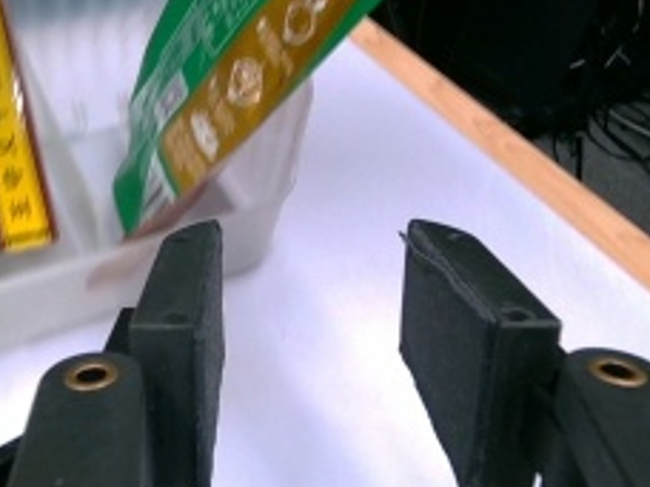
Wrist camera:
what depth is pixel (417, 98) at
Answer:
About 0.421 meters.
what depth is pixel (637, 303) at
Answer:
About 0.328 meters.
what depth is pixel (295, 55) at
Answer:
About 0.175 meters.
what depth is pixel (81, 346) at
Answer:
About 0.246 meters.
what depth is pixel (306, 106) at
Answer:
About 0.250 meters.
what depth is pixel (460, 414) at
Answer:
About 0.084 meters.
